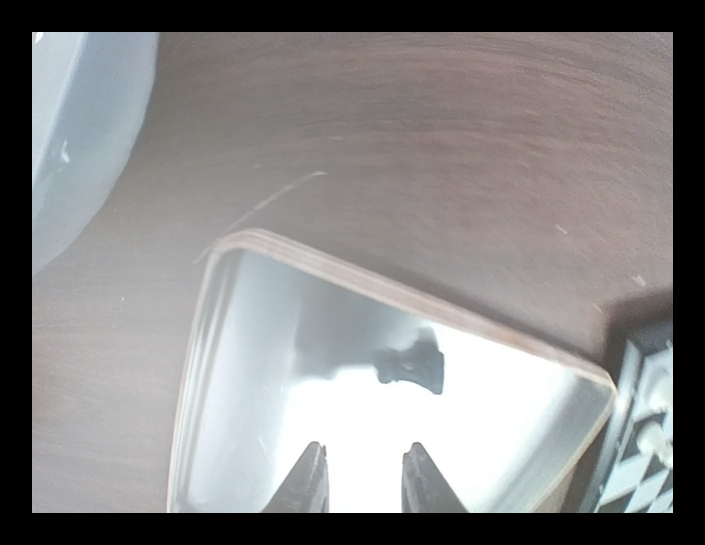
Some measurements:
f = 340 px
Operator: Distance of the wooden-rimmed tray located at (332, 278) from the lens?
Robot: 11.2 cm
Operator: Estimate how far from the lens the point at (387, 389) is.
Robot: 12.2 cm
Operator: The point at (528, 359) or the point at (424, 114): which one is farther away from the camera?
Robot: The point at (528, 359)
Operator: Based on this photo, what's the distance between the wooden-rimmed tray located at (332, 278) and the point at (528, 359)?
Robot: 8.3 cm
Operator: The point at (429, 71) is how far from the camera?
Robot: 9.7 cm
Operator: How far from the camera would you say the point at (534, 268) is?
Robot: 11.4 cm
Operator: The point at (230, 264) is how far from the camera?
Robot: 10.9 cm
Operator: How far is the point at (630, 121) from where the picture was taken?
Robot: 10.1 cm
